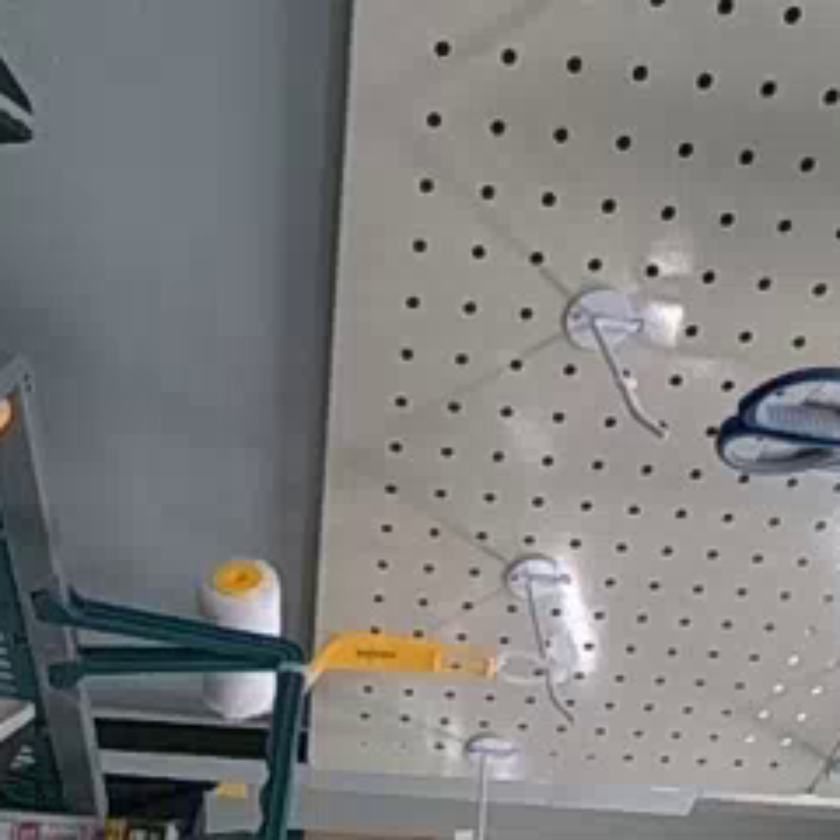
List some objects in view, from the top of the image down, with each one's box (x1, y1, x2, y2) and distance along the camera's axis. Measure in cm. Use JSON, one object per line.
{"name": "metal pegboard hook", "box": [564, 287, 668, 438], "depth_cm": 38.8}
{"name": "metal pegboard hook", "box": [504, 553, 574, 724], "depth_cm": 47.6}
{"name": "white paint roller", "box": [200, 560, 280, 721], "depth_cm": 38.3}
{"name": "metal pegboard hook", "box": [466, 732, 518, 840], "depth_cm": 56.8}

